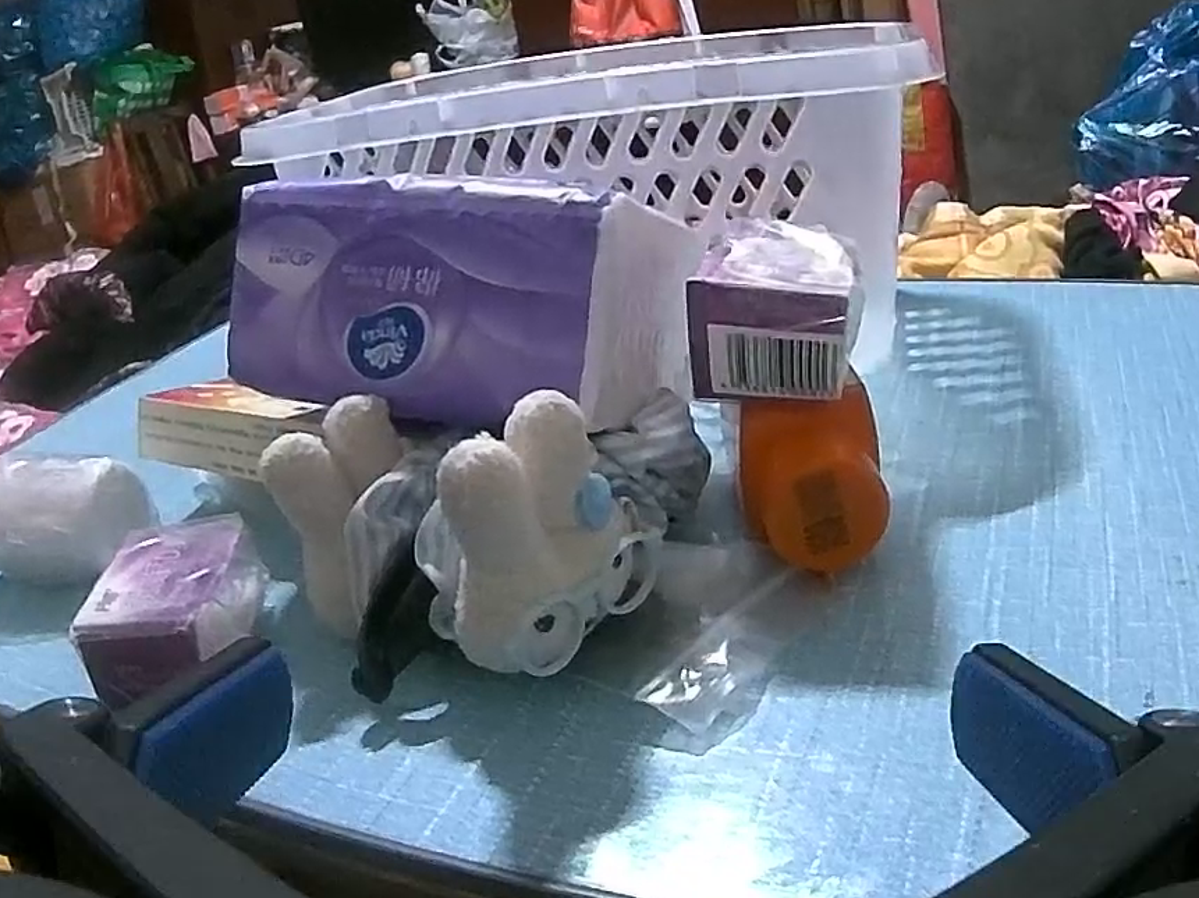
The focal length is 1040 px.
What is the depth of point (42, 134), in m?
2.954
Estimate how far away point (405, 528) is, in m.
0.262
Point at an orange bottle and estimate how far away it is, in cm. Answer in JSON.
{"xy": [811, 462], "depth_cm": 26.1}
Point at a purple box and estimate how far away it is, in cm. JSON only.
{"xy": [446, 300], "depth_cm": 27.5}
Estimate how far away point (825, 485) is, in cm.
26.1
